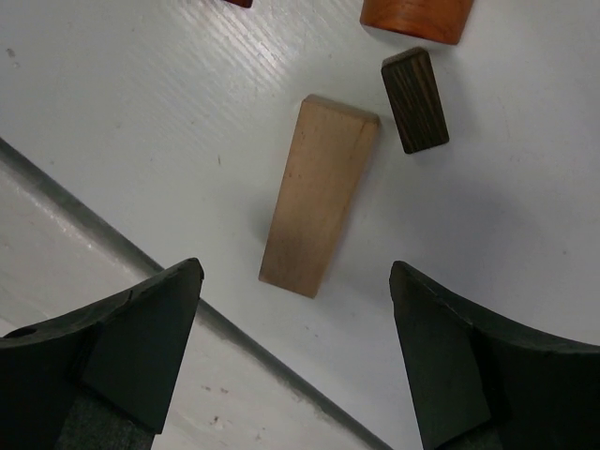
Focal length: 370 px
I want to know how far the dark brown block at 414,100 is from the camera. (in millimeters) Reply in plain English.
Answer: The depth of the dark brown block at 414,100 is 118 mm.
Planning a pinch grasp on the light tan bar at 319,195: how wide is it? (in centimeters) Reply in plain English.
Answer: The light tan bar at 319,195 is roughly 3.0 cm across.
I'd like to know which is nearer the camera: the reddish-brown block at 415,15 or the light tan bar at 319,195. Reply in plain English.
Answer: Comparing how far the reddish-brown block at 415,15 and the light tan bar at 319,195 are from the camera, the nearer is the reddish-brown block.
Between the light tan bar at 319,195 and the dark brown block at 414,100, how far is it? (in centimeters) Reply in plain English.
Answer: The straight-line distance between the dark brown block at 414,100 and the light tan bar at 319,195 is 5.5 cm.
